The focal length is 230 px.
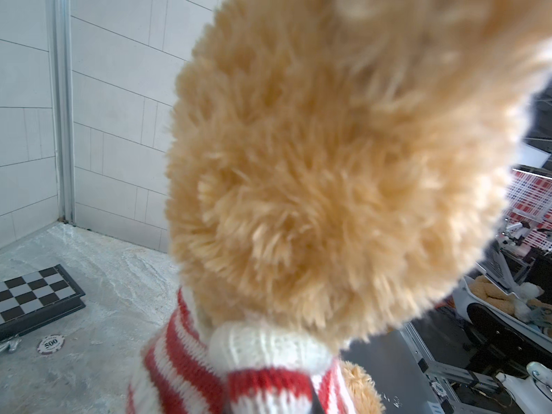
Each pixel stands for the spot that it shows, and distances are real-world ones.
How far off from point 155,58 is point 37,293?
0.62 m

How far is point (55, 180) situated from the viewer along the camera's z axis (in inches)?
28.71

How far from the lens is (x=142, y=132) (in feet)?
2.38

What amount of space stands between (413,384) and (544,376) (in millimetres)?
367

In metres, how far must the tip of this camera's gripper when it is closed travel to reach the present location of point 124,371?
0.53

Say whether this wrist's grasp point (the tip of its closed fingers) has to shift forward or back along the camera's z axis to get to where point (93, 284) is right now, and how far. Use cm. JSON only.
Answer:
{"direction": "forward", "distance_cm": 50.1}

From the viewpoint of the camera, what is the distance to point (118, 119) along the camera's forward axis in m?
0.71

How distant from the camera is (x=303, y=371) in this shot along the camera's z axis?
2.67 inches

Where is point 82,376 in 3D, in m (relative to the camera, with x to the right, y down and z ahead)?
(-0.369, 0.301, 0.415)

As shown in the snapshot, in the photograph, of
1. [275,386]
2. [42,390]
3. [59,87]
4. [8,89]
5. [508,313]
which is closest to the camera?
[275,386]

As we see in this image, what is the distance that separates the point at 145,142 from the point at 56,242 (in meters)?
0.38

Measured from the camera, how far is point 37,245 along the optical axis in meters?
0.64

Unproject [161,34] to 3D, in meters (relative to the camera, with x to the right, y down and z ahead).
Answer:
(-0.312, -0.437, 0.648)

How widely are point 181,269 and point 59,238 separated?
34.92 inches

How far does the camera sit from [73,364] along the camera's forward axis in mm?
426

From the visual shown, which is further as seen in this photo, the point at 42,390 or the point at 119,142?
the point at 119,142

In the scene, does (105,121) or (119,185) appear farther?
(119,185)

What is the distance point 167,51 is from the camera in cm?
66.0

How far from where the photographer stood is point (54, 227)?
72.6cm

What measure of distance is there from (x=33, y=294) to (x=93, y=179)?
1.306 ft

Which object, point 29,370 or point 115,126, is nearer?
point 29,370

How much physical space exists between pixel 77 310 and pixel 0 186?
0.37 m

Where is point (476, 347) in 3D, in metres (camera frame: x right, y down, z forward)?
(0.999, 0.653, 1.130)

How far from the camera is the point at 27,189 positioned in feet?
2.13

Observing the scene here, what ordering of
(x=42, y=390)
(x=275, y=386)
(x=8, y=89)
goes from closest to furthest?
(x=275, y=386) < (x=42, y=390) < (x=8, y=89)

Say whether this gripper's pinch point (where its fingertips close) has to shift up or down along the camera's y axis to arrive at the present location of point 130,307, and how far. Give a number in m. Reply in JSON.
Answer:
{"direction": "down", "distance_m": 0.185}

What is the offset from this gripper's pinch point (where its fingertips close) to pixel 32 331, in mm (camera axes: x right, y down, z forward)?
(-498, 182, 358)
